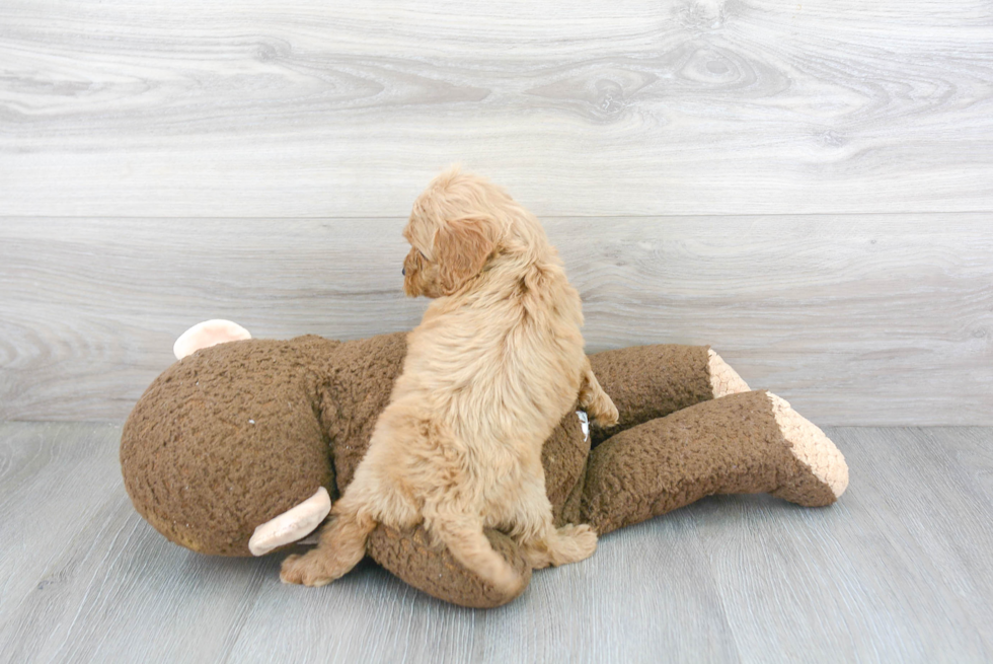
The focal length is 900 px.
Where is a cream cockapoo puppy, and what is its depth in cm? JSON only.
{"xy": [472, 393], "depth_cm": 74.1}
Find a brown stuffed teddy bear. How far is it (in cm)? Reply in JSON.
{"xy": [328, 402], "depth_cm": 81.5}
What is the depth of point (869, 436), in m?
1.059
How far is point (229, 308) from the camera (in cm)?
102.5
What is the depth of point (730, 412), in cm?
90.8
